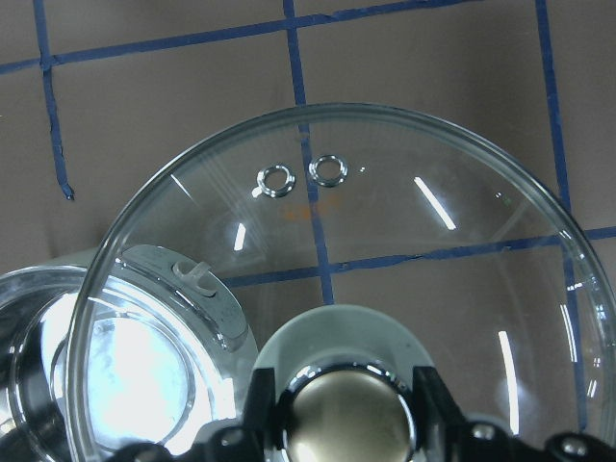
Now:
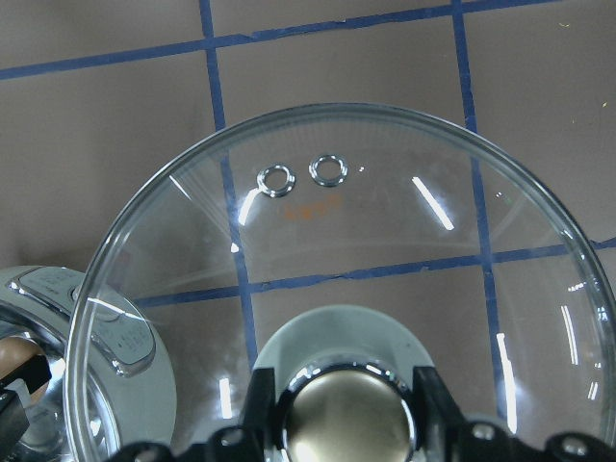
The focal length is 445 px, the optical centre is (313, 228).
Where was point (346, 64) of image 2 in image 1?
[427, 43]
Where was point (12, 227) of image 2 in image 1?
[91, 208]
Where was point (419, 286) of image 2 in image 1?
[500, 265]
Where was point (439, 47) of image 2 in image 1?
[521, 26]
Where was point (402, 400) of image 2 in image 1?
moved
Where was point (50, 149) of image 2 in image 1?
[130, 130]
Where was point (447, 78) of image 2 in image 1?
[529, 56]
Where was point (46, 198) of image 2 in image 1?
[126, 179]
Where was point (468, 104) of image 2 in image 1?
[550, 82]
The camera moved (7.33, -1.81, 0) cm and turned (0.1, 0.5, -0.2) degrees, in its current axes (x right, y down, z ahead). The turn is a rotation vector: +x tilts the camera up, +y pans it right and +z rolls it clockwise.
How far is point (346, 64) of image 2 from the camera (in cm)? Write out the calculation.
Same point in image 1: (427, 43)
Lens distortion: small
Corrected for the turn = (427, 43) rotated by (-0.1, -0.5, 0.2) degrees = (423, 45)
Shift in x = 423 - 346 = 77 px
Pixels from centre = 423 - 313 = 110 px
Depth = (focal length * move right - pixels from centre * move ahead) / shift = (445 * 7.33 - 110 * 0) / 77 = (3261.85 - 0) / 77 = 3261.85 / 77 = 42.4 cm
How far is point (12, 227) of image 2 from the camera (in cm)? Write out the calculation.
Same point in image 1: (91, 208)
Lens distortion: small
Corrected for the turn = (91, 208) rotated by (-0.1, -0.5, 0.2) degrees = (86, 208)
Shift in x = 86 - 12 = 74 px
Pixels from centre = 86 - 313 = -227 px
Depth = (focal length * move right - pixels from centre * move ahead) / shift = (445 * 7.33 - (-227) * 0) / 74 = (3261.85 - 0) / 74 = 3261.85 / 74 = 44.1 cm
